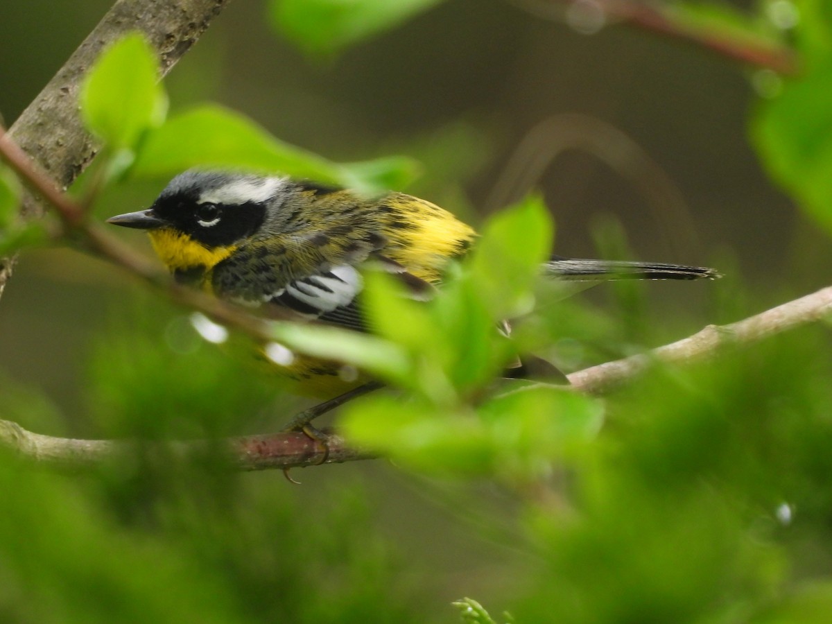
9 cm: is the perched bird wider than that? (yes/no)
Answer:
no
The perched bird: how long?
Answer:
roughly 12.0 cm
